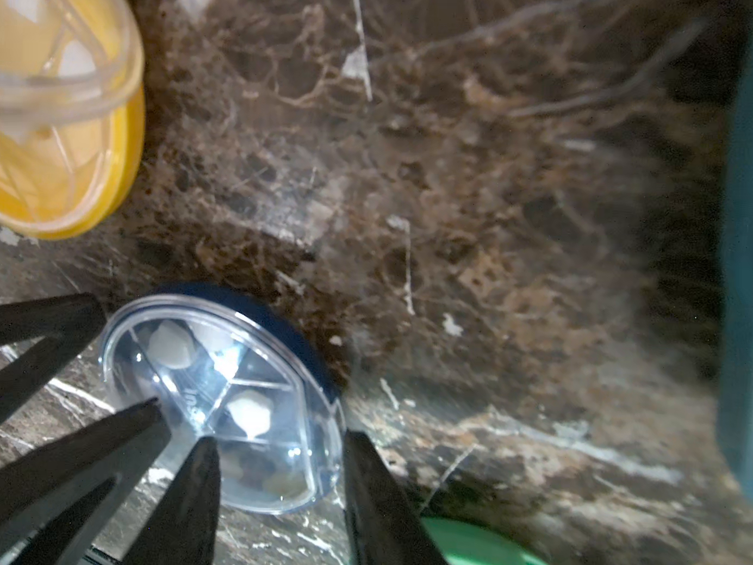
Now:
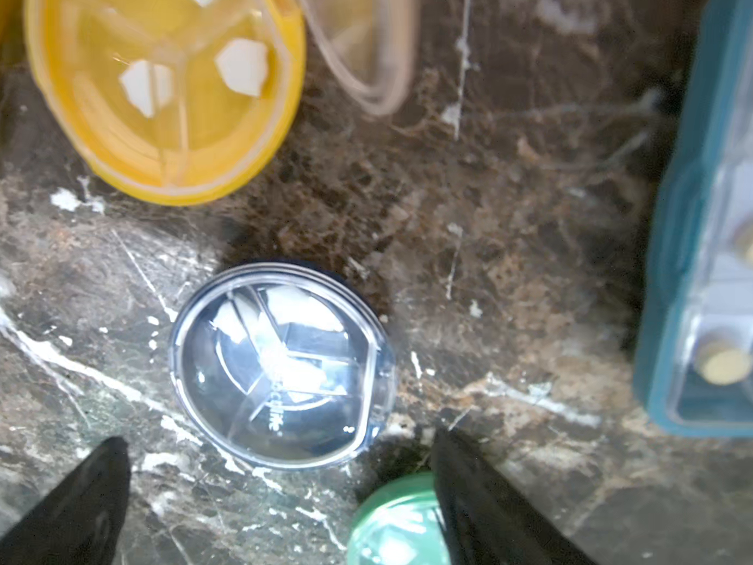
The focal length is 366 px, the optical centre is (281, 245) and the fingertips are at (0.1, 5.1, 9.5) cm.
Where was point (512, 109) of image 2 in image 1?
[444, 35]
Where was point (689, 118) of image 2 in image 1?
out of view
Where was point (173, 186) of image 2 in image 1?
[42, 221]
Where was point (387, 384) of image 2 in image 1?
[328, 426]
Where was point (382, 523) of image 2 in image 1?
out of view
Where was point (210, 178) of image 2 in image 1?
[73, 207]
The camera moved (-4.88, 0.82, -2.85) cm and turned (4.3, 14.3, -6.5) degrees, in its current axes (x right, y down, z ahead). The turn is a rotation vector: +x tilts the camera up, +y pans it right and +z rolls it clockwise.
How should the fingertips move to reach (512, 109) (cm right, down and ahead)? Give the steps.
In image 1: (444, 35)
Lens distortion: small
With the camera's turn undone = (444, 35) rotated by (-4.3, -14.3, 6.5) degrees = (358, 97)
Disparity in x = 358 − 512 = -154 px
Pixels from centre = 358 − 281 = 77 px
Depth = (focal length × move right − pixels from centre × move ahead) / disparity = (366 × (-4.88) − 77 × (-2.85)) / (-154) = (-1786.08 − (-219.45)) / (-154) = -1566.63 / (-154) = 10.2 cm
Right of the camera ≈ 6.5 cm
Down from the camera ≈ -3.5 cm
From the fingertips = (right, down, depth) − fingertips = (6.5, -3.5, 10.2) − (0.1, 5.1, 9.5) = (6.4, -8.6, 0.7) cm
Between the fingers? no
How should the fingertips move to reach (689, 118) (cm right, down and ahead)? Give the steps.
In image 1: out of view, so can't triangulate
Estimated depth ≈ 8.6 cm
Right of the camera ≈ 9.7 cm
Down from the camera ≈ -2.8 cm
From the fingertips = (right, down, depth) − fingertips = (9.7, -2.8, 8.6) − (0.1, 5.1, 9.5) = (9.6, -7.9, -0.9) cm
Between the fingers? no
